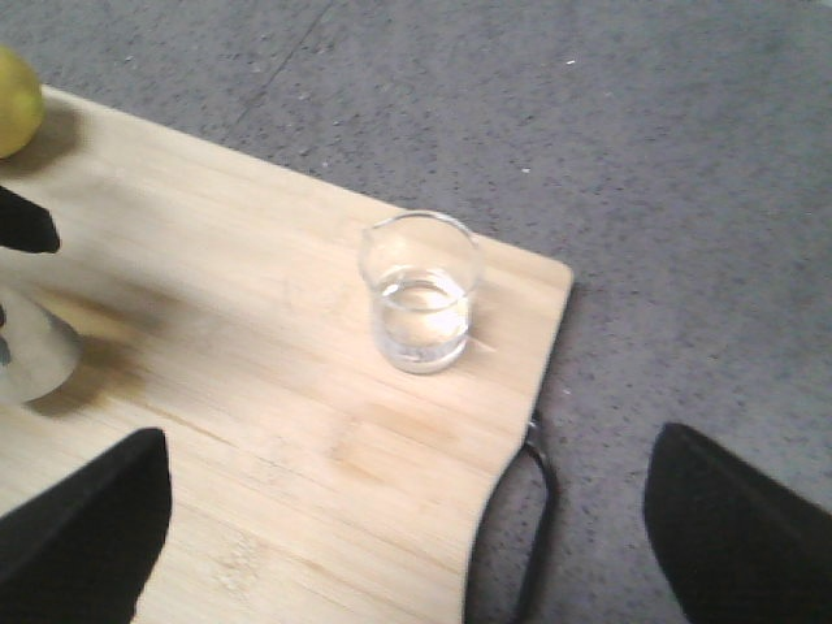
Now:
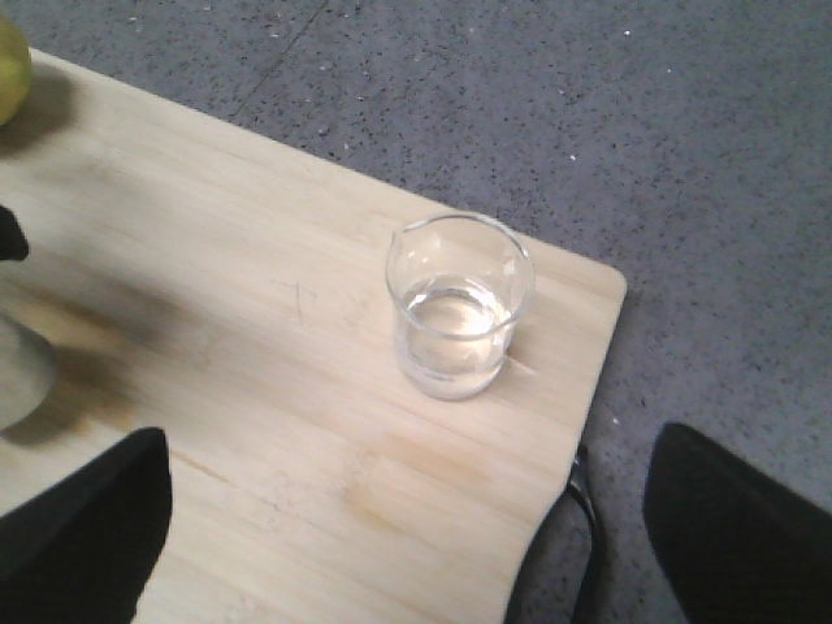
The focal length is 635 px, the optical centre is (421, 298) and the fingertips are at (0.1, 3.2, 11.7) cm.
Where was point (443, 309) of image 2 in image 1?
[412, 297]
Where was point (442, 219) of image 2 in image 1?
[405, 217]
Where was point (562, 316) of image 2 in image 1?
[516, 303]
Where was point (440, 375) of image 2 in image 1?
[410, 352]
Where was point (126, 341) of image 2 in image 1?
[137, 330]
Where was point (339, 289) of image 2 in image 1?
[323, 283]
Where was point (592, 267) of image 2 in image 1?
[541, 261]
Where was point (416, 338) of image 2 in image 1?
[388, 320]
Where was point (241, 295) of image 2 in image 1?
[236, 291]
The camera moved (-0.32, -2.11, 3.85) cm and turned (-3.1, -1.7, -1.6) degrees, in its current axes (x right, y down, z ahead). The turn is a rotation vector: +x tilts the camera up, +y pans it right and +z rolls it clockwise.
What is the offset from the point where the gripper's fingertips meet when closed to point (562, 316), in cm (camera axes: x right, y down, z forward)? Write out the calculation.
Match in image 1: (516, 303)
Lens distortion: small
Without the rotation = (516, 303) rotated by (3.1, 1.7, 1.6) degrees = (536, 271)
Parallax in y = 271 - 316 = -45 px
Pixels from centre = 271 - 298 = -27 px
Depth = (focal length * move down - pixels from centre * move ahead) / parallax = (635 * (-2.11) - (-27) * 3.85) / (-45) = (-1339.85 - (-103.95)) / (-45) = -1235.9 / (-45) = 27.5 cm
Right of the camera = (x - centre x) * depth / focal length = (562 - 421) * 27.5 / 635 = 6.1 cm
Down from the camera = (y - centre y) * depth / focal length = (316 - 298) * 27.5 / 635 = 0.8 cm
From the fingertips = (right, down, depth) - fingertips = (6.1, 0.8, 27.5) - (0.1, 3.2, 11.7) = (6.0, -2.4, 15.8) cm
Would closing now pinch that exact spot? no
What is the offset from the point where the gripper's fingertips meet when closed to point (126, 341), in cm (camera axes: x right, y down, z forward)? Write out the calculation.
Match in image 1: (137, 330)
Lens distortion: small
Without the rotation = (137, 330) rotated by (3.1, 1.7, 1.6) degrees = (159, 288)
Parallax in y = 288 - 341 = -53 px
Pixels from centre = 288 - 298 = -10 px
Depth = (focal length * move down - pixels from centre * move ahead) / parallax = (635 * (-2.11) - (-10) * 3.85) / (-53) = (-1339.85 - (-38.5)) / (-53) = -1301.35 / (-53) = 24.6 cm
Right of the camera = (x - centre x) * depth / focal length = (126 - 421) * 24.6 / 635 = -11.4 cm
Down from the camera = (y - centre y) * depth / focal length = (341 - 298) * 24.6 / 635 = 1.7 cm
From the fingertips = (right, down, depth) - fingertips = (-11.4, 1.7, 24.6) - (0.1, 3.2, 11.7) = (-11.5, -1.5, 12.9) cm
Would closing now pinch that exact spot? no
